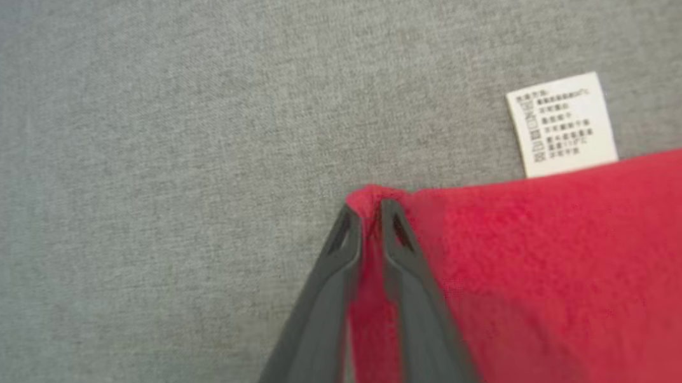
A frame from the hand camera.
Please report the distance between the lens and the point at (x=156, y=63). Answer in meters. 0.118 m.
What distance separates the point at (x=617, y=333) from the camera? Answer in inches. 3.1 in.
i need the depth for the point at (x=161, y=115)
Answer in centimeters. 11.6 cm.
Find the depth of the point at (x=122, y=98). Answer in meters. 0.120 m.
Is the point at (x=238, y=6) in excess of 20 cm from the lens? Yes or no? No.
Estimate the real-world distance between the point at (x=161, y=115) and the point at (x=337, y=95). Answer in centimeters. 6.6 cm.
